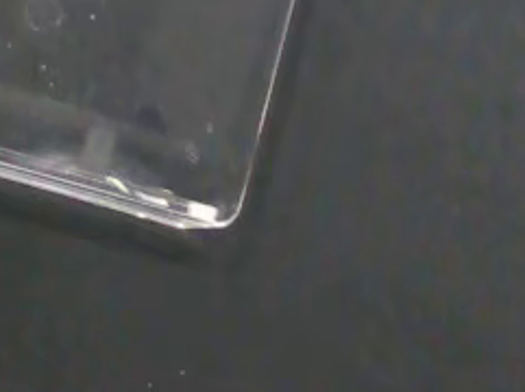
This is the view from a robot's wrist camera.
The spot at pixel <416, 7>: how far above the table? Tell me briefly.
It's 0 millimeters up.
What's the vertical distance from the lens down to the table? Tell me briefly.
It's 316 millimeters up.
